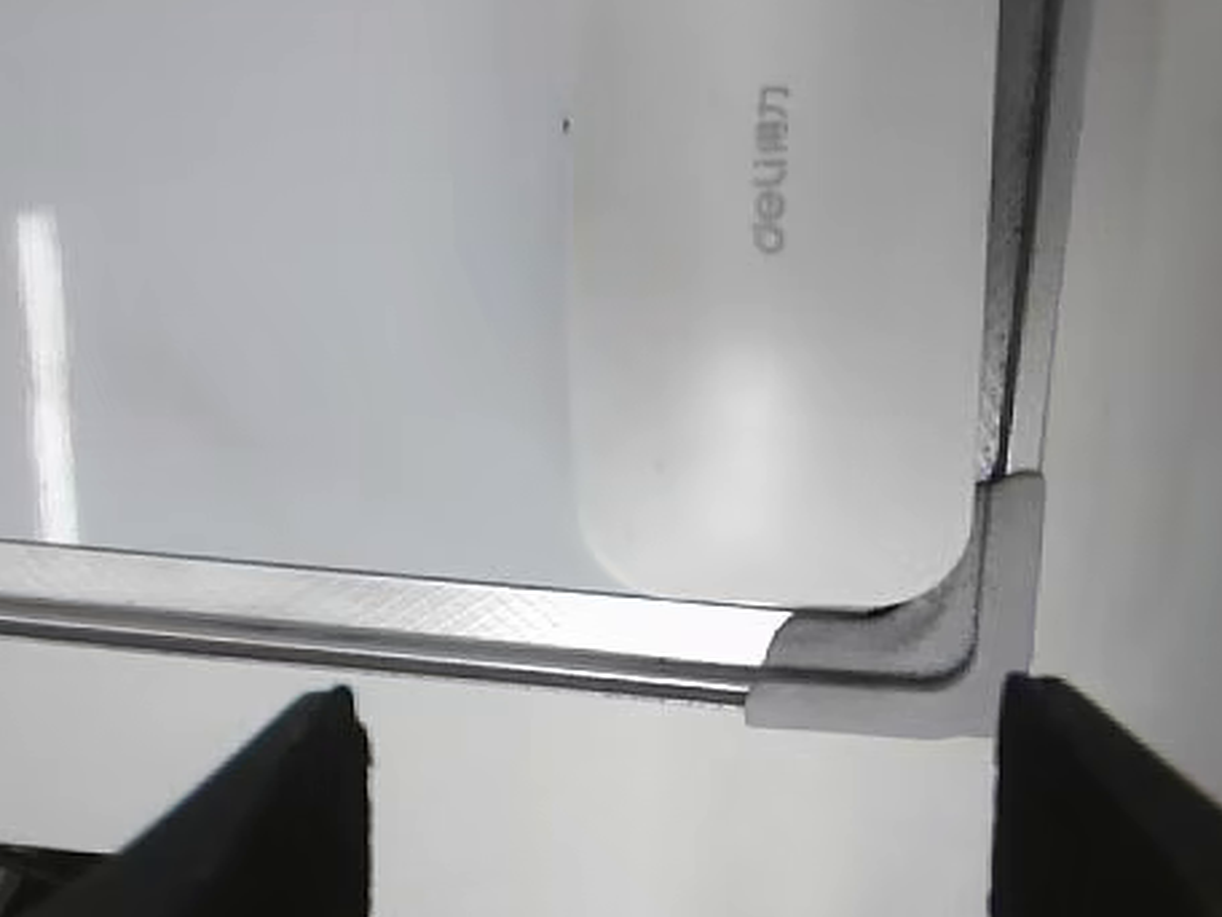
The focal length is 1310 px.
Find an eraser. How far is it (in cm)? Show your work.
Location: (775, 304)
Opposite edges: (572, 253), (982, 253)
Apparent size = 982 − 572 = 410 px
Actual size ≈ 5.9 cm
Distance from the camera = focal length × actual size ÷ apparent size = 1310 × 5.9 ÷ 410 = 18.9 cm
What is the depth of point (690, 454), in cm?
19.9
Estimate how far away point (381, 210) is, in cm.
22.7
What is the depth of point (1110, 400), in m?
0.227
